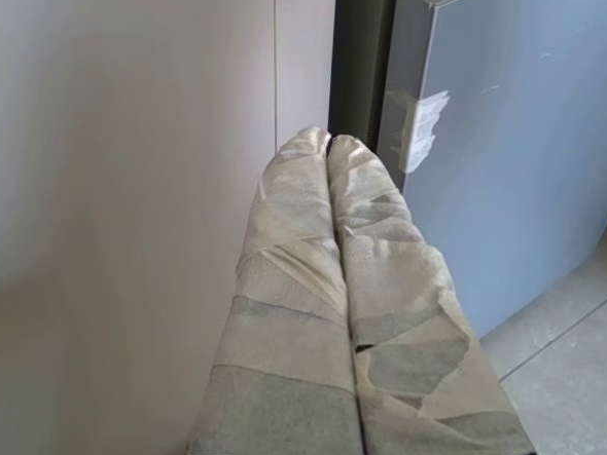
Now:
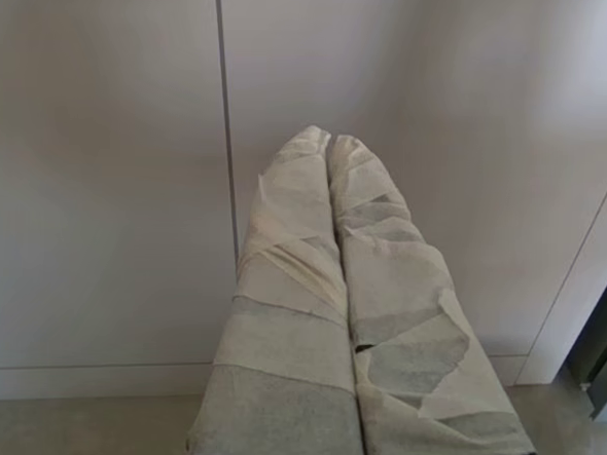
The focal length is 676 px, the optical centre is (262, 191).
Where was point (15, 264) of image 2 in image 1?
out of view
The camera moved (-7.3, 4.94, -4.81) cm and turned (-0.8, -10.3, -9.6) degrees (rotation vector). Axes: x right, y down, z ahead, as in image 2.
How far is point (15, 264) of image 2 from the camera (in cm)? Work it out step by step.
Match in image 1: out of view, so can't triangulate
Depth by eye ≈ 86.1 cm
